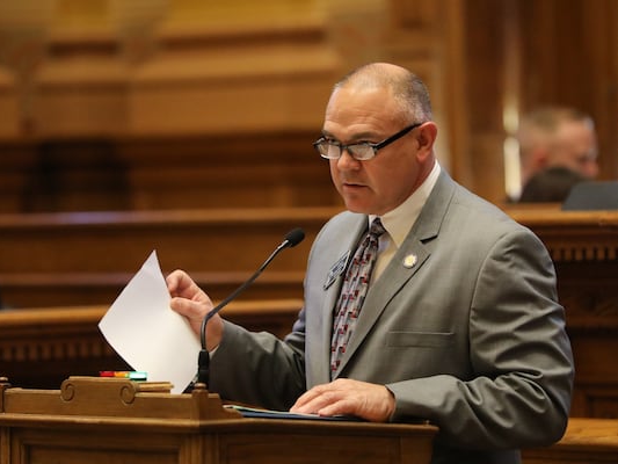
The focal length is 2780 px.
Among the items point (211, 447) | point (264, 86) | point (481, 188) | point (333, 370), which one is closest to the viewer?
point (211, 447)

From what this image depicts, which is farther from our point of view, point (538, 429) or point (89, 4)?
point (89, 4)

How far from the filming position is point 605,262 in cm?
808

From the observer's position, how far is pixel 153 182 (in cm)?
1621

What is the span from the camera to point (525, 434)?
5654mm

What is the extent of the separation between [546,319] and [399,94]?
61cm

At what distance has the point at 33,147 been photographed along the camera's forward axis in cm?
1632

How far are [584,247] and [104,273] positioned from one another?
6471mm

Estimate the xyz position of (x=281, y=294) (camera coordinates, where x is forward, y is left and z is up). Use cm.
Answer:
(1295, 13, -29)

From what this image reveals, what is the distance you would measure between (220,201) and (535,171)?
214 centimetres

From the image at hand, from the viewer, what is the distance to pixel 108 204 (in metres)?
16.6

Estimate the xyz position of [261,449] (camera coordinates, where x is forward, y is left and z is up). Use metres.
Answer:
(5.19, 0.09, -0.41)

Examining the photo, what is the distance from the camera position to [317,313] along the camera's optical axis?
6.43 m

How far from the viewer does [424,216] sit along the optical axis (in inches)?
242

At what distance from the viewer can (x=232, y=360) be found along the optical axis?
6392 mm

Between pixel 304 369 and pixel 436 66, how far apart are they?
930 centimetres

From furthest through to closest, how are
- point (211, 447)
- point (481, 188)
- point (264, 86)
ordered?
point (481, 188)
point (264, 86)
point (211, 447)

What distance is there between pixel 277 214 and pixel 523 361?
25.6 feet

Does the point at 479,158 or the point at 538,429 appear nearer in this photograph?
the point at 538,429

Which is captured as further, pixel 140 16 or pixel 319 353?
pixel 140 16

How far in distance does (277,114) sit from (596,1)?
551 centimetres

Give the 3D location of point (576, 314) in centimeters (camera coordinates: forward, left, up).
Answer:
(825, -79, -25)

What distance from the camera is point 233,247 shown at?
1370 cm
